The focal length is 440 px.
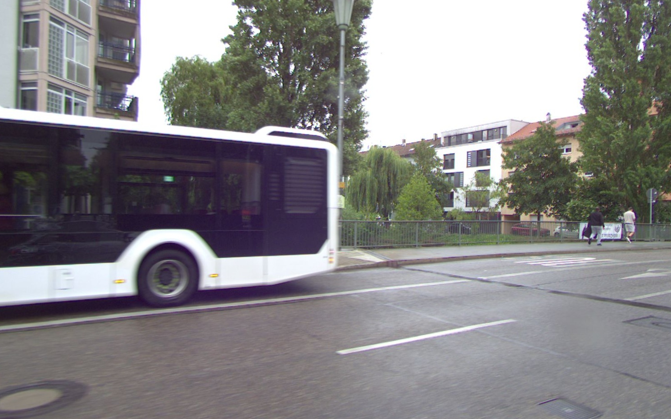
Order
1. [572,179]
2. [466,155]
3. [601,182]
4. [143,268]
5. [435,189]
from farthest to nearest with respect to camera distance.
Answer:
[466,155], [435,189], [572,179], [601,182], [143,268]

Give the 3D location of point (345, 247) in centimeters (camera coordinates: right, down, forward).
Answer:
(19, 72, 890)

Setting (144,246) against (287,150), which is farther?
(287,150)

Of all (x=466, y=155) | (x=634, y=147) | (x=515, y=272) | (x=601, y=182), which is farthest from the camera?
(x=466, y=155)

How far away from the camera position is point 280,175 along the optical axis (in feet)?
27.4

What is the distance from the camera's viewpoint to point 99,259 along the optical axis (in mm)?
6565

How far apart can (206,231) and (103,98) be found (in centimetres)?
2216

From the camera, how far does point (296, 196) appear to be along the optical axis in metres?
8.31

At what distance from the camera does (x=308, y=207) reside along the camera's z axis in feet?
28.3

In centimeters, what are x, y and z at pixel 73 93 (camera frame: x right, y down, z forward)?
(-1227, -521, 2024)

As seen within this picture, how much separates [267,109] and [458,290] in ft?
43.1

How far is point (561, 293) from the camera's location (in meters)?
8.22

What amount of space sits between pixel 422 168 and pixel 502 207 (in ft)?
40.8

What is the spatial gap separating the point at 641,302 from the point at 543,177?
38.4 m

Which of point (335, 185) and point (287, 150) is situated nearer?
point (287, 150)

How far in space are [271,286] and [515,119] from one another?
62.6 metres

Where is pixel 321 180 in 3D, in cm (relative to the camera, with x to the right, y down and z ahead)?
(-29, -56, 878)

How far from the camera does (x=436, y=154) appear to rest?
2339 inches

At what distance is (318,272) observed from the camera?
8.61m

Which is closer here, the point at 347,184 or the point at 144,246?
the point at 144,246

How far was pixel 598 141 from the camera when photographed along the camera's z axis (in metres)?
37.3

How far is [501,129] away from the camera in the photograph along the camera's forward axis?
2480 inches

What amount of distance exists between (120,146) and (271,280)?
341 cm
